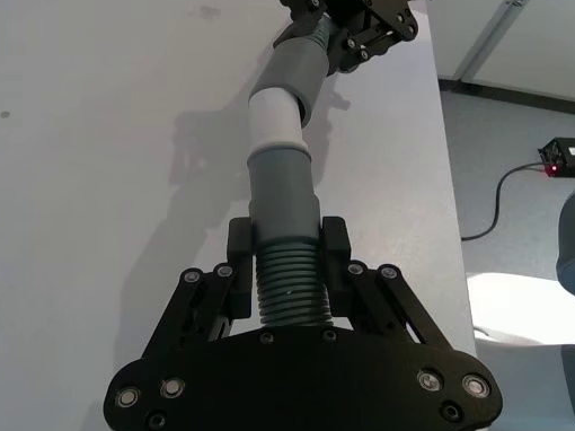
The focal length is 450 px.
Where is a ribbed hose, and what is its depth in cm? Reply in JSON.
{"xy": [291, 289], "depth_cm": 15.7}
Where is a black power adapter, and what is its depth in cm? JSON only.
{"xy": [569, 158], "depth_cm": 135.5}
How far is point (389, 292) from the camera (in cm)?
14.8
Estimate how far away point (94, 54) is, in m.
0.34
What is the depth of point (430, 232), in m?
0.31
